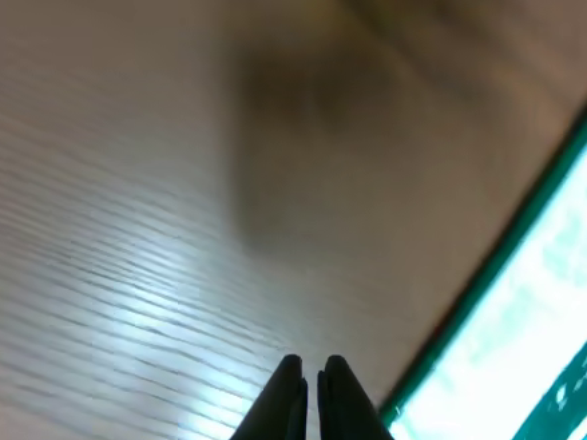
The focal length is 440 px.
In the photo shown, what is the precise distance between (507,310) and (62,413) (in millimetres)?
183

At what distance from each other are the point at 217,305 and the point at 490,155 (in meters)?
0.12

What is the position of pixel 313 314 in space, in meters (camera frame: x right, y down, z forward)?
(0.008, 0.039, 0.175)

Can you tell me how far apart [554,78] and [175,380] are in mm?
192

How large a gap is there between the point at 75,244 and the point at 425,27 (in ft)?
0.50

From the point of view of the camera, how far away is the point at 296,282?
172mm

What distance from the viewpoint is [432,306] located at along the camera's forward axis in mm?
179

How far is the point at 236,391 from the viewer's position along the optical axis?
0.18 m

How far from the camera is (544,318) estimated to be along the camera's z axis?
17.1cm

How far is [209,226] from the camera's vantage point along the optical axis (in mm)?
166

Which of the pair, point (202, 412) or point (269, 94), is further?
point (202, 412)

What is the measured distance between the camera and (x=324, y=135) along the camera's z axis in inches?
6.41

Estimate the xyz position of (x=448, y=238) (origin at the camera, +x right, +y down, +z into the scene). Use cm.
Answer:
(6.3, 0.8, 17.4)

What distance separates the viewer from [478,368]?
0.17 m

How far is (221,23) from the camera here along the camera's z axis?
15.3cm

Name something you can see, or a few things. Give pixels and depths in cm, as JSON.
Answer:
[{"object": "package", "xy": [574, 292], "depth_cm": 16.9}]

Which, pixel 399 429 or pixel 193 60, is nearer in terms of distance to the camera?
pixel 193 60
